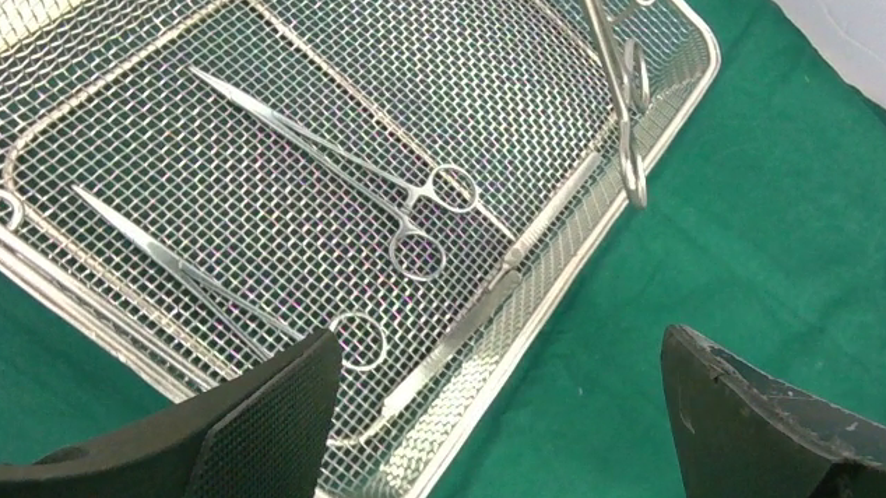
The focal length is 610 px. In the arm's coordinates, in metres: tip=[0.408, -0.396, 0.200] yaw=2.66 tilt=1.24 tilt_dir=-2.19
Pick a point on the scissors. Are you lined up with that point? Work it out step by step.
Scissors: pixel (414, 245)
Spot straight below the gripper: (374, 411)
Gap right in the image: about 0.015 m
Gap up in the image: about 0.090 m
Image right, in the arm's axes = (cos(yaw), sin(yaw)) = (cos(2.66), sin(2.66)) = (-0.886, 0.463)
Image up, in the arm's axes = (-sin(yaw), cos(yaw)) = (-0.463, -0.886)
Move = gap right * image right + gap up * image up = 0.015 * (-0.886, 0.463) + 0.090 * (-0.463, -0.886) = (-0.055, -0.073) m
New position = tip + move = (0.408, -0.396) + (-0.055, -0.073) = (0.353, -0.469) m
Distance to move = sqrt((-0.055)^2 + (-0.073)^2) = 0.091 m
Lined up (within 0.02 m)? 0.091 >= 0.02, so no
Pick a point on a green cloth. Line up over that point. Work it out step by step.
Green cloth: pixel (797, 248)
Spot straight below the gripper: (374, 411)
Gap right in the image: about 0.310 m
Gap up in the image: about 0.133 m
Image right, in the arm's axes = (cos(yaw), sin(yaw)) = (cos(2.66), sin(2.66)) = (-0.886, 0.463)
Image up, in the arm's axes = (-sin(yaw), cos(yaw)) = (-0.463, -0.886)
Move = gap right * image right + gap up * image up = 0.310 * (-0.886, 0.463) + 0.133 * (-0.463, -0.886) = (-0.336, 0.026) m
New position = tip + move = (0.408, -0.396) + (-0.336, 0.026) = (0.072, -0.370) m
Distance to move = sqrt((-0.336)^2 + 0.026^2) = 0.337 m
Already lined up (within 0.02 m)? 0.337 >= 0.02, so no
